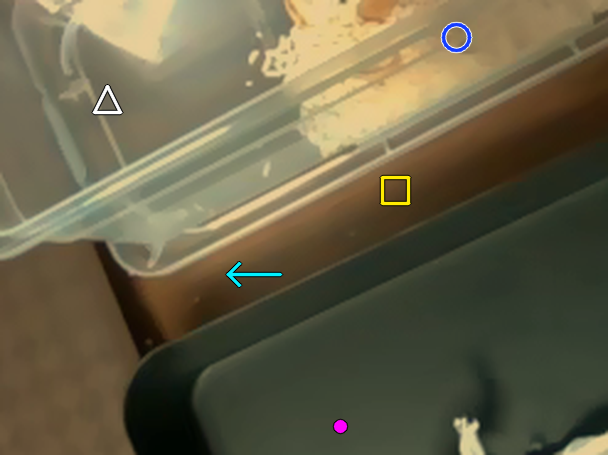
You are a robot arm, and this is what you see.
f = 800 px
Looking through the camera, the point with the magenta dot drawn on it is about 31.8 centimeters away.
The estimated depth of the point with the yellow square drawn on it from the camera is 32.5 centimeters.
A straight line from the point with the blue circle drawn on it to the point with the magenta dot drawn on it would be 15.6 centimeters long.
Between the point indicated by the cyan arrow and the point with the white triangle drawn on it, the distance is 9.2 centimeters.
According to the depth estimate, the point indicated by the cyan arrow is 34.1 centimeters from the camera.
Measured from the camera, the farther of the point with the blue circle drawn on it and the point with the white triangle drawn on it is the point with the white triangle drawn on it.
